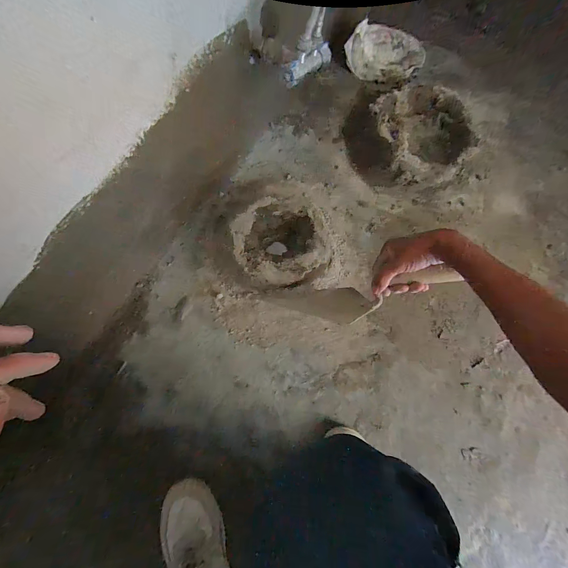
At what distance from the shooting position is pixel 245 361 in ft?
1.794

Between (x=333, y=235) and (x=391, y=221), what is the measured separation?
0.132 m

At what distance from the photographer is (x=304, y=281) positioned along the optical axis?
55.4 centimetres

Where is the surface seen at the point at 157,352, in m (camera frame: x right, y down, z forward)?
(-0.245, 0.133, 0.547)

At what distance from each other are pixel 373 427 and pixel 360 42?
0.838m

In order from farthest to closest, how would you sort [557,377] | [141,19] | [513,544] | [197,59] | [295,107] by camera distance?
[295,107]
[513,544]
[197,59]
[141,19]
[557,377]

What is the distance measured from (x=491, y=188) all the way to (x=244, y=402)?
0.795m

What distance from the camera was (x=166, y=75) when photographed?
0.360 meters

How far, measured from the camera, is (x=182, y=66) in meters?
0.373

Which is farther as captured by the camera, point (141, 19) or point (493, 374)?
point (493, 374)

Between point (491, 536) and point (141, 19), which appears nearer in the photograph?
point (141, 19)

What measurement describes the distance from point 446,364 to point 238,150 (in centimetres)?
60.0

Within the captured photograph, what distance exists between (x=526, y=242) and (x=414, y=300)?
34.6 cm

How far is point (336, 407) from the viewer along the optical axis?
0.532 m

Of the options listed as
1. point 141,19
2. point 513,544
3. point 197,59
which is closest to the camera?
point 141,19

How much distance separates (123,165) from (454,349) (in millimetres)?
655

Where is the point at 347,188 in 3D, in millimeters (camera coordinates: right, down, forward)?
(142, -213, 636)

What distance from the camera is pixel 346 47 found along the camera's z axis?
0.670 m

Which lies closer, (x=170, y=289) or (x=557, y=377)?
(x=557, y=377)

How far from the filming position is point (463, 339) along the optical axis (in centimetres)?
56.9

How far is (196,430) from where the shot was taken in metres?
0.511

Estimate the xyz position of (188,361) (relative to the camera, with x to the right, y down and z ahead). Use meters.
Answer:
(-0.184, 0.150, 0.548)

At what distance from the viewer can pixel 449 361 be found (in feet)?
1.837
